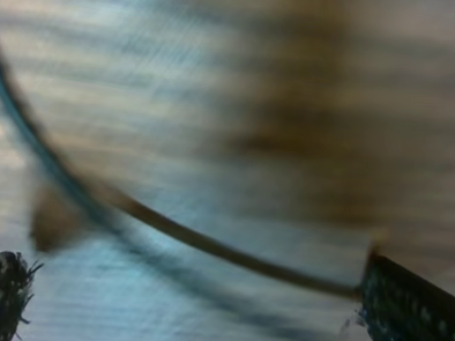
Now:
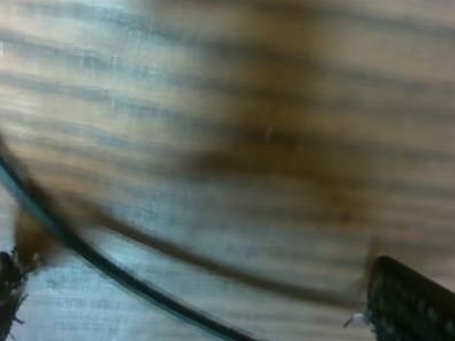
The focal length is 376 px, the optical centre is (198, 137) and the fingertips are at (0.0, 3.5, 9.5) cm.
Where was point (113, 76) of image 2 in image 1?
[149, 64]
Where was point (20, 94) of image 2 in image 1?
[60, 83]
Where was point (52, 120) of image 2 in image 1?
[91, 108]
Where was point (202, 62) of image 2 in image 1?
[237, 48]
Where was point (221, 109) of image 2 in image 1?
[255, 95]
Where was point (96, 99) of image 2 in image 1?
[133, 87]
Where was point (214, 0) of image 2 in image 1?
out of view
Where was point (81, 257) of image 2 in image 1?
[115, 242]
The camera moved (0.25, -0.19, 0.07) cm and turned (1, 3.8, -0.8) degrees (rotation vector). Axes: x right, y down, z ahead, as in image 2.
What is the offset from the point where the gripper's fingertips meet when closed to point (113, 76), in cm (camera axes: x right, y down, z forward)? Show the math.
In image 1: (149, 64)
Lens distortion: small, but there's too little parallax to triangulate reliably
Depth by eye ≈ 8.4 cm
Right of the camera = (x − centre x) × depth ÷ focal length = (113 − 198) × 8.4 ÷ 376 = -1.9 cm
Down from the camera = (y − centre y) × depth ÷ focal length = (76 − 137) × 8.4 ÷ 376 = -1.4 cm
Offset = (right, down, depth) − fingertips = (-1.9, -1.4, 8.4) − (0.0, 3.5, 9.5) = (-1.9, -4.9, -1.1) cm
Between the fingers? no
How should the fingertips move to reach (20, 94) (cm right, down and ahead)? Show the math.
In image 1: (60, 83)
Lens distortion: small
Corrected for the turn = (60, 83) rotated by (-1, -3.8, 0.8) degrees = (32, 86)
Shift in x = 32 − 20 = 12 px
Pixels from centre = 32 − 198 = -166 px
Depth = (focal length × move right − pixels from centre × move ahead) ÷ shift = (376 × 0.25 − (-166) × 0.07) ÷ 12 = (94 − (-11.62)) ÷ 12 = 105.62 ÷ 12 = 8.8 cm
Right of the camera = (x − centre x) × depth ÷ focal length = (20 − 198) × 8.8 ÷ 376 = -4.2 cm
Down from the camera = (y − centre y) × depth ÷ focal length = (94 − 137) × 8.8 ÷ 376 = -1.0 cm
Offset = (right, down, depth) − fingertips = (-4.2, -1.0, 8.8) − (0.0, 3.5, 9.5) = (-4.2, -4.5, -0.7) cm
Between the fingers? no
